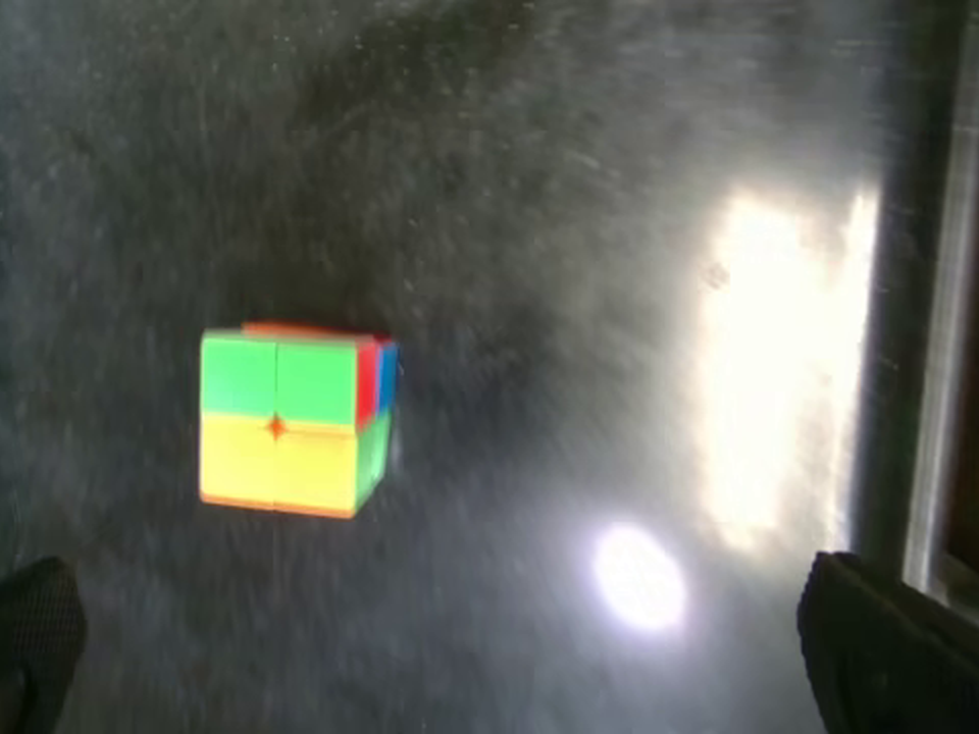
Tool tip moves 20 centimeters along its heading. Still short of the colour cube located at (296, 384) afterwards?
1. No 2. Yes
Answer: 1
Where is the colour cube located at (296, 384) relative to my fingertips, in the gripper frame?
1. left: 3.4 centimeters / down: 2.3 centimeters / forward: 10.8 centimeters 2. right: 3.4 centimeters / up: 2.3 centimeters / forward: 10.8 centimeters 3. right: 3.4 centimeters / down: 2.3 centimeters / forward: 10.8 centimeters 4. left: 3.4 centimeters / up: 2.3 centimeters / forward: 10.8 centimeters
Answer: 1
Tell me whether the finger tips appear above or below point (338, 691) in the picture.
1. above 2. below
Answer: 1
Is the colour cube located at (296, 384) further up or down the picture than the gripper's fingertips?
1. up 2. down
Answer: 1
